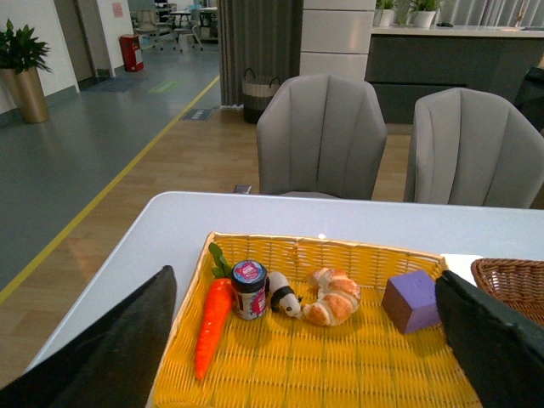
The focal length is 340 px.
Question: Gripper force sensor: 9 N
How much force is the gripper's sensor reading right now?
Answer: 9 N

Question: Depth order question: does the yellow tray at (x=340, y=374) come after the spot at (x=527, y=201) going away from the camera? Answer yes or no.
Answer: No.

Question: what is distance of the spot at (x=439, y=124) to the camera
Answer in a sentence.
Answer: I'd say 997 mm.

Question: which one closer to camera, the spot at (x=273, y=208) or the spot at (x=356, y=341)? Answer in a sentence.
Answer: The closer one is the spot at (x=356, y=341).

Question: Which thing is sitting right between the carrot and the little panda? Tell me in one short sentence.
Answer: A small jar with a dark lid is between the carrot and the panda.

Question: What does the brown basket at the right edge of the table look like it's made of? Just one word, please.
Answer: Wicker

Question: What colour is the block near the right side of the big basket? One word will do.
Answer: Purple

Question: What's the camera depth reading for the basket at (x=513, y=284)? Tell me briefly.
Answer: Approximately 532 mm.

